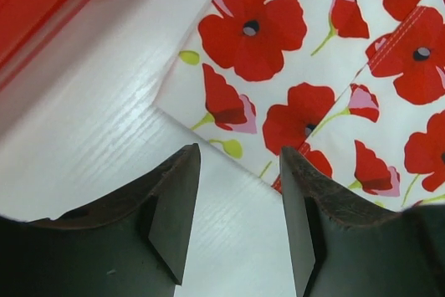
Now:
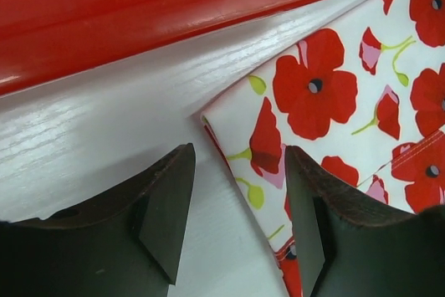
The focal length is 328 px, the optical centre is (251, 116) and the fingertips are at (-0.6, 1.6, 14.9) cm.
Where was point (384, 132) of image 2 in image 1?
[348, 38]
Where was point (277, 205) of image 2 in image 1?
[258, 147]
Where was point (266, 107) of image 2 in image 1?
[208, 71]
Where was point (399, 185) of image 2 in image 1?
[385, 82]
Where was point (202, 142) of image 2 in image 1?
[166, 124]
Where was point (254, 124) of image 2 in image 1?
[204, 91]
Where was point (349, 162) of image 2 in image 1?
[318, 83]
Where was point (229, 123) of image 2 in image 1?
[180, 101]
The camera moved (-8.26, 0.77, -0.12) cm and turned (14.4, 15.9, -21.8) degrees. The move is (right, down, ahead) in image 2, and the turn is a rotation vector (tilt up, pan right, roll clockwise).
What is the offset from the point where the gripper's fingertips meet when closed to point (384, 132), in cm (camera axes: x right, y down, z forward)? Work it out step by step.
Same point in image 1: (348, 38)
Lens distortion: small
With the camera's turn undone = (348, 38) rotated by (-14.4, -15.9, 21.8) degrees = (260, 144)
Parallax in x = 260 - 384 = -124 px
Pixels from centre = 260 - 251 = 9 px
Depth = (focal length · move right - pixels from centre · move ahead) / parallax = (328 · (-8.26) - 9 · (-0.12)) / (-124) = (-2709.28 - (-1.08)) / (-124) = -2708.2 / (-124) = 21.8 cm
Right of the camera = (x - centre x) · depth / focal length = (384 - 251) · 21.8 / 328 = 8.8 cm
Down from the camera = (y - centre y) · depth / focal length = (132 - 116) · 21.8 / 328 = 1.1 cm
Offset = (right, down, depth) - fingertips = (8.8, 1.1, 21.8) - (-0.6, 1.6, 14.9) = (9.4, -0.5, 6.9) cm
Between the fingers? no
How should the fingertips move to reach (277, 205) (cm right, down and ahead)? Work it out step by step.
Same point in image 1: (258, 147)
Lens distortion: small
With the camera's turn undone = (258, 147) rotated by (-14.4, -15.9, 21.8) degrees = (134, 218)
Parallax in x = 134 - 277 = -143 px
Pixels from centre = 134 - 251 = -117 px
Depth = (focal length · move right - pixels from centre · move ahead) / parallax = (328 · (-8.26) - (-117) · (-0.12)) / (-143) = (-2709.28 - 14.04) / (-143) = -2723.32 / (-143) = 19.0 cm
Right of the camera = (x - centre x) · depth / focal length = (277 - 251) · 19.0 / 328 = 1.5 cm
Down from the camera = (y - centre y) · depth / focal length = (205 - 116) · 19.0 / 328 = 5.2 cm
Offset = (right, down, depth) - fingertips = (1.5, 5.2, 19.0) - (-0.6, 1.6, 14.9) = (2.1, 3.6, 4.1) cm
Between the fingers? no
